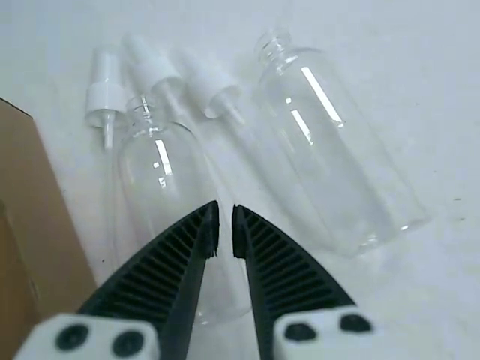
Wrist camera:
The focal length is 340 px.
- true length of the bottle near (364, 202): 13.3 centimeters
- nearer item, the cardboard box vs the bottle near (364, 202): the cardboard box
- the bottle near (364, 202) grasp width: 4.6 centimeters
